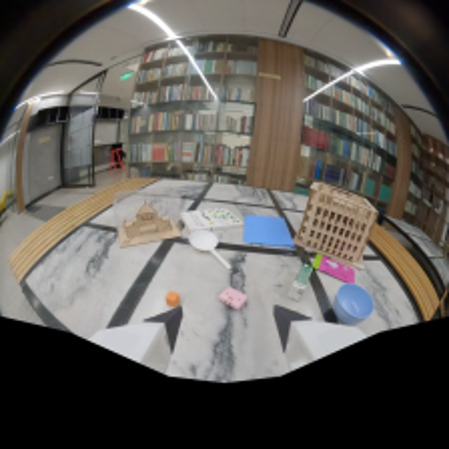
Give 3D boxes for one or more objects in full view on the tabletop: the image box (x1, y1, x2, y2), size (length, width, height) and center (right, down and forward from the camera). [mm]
1. orange cube: [166, 291, 180, 307]; [31, 20, 34]; [-132, 201, 413] mm
2. pink block: [218, 287, 247, 309]; [66, 45, 24]; [23, 205, 445] mm

